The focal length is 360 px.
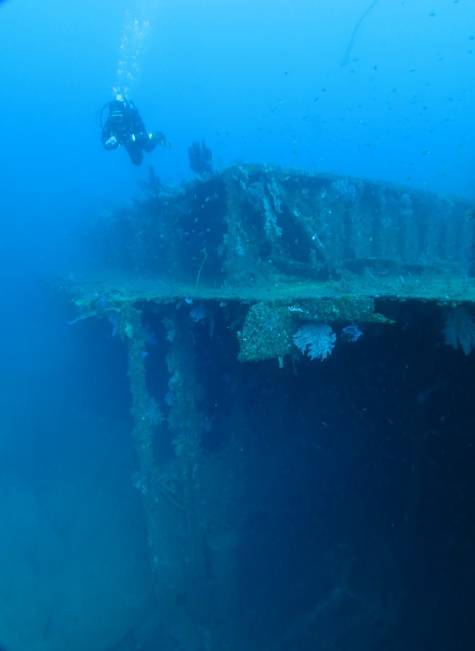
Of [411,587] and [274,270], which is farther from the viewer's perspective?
[274,270]

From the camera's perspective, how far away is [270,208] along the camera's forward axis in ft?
17.4

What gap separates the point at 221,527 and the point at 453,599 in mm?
2639

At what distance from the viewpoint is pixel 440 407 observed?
234 cm

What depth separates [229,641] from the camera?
165 inches

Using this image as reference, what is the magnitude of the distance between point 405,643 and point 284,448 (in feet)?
5.65

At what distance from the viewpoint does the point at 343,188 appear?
6051 mm

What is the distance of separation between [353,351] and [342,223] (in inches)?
157

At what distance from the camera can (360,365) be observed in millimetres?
2748

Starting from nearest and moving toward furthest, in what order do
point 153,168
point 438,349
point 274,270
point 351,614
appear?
1. point 438,349
2. point 351,614
3. point 274,270
4. point 153,168

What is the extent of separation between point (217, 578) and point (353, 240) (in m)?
5.43

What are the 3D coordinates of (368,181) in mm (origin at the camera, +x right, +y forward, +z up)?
(2328, 6395, 2579)

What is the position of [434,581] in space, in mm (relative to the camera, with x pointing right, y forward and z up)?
(1398, 2539, -1817)

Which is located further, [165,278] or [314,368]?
[165,278]

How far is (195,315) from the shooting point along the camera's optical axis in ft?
12.9

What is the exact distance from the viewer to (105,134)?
8.86 metres

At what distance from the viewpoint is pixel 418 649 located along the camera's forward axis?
273 cm

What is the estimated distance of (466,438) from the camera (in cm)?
222

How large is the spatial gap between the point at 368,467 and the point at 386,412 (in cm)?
53

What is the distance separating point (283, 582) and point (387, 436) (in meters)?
2.38

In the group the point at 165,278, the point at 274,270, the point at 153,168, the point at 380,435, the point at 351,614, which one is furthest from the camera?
the point at 153,168

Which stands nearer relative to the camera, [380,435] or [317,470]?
[380,435]

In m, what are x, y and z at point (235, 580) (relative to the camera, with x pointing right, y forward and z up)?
(-0.02, 4.33, -3.08)
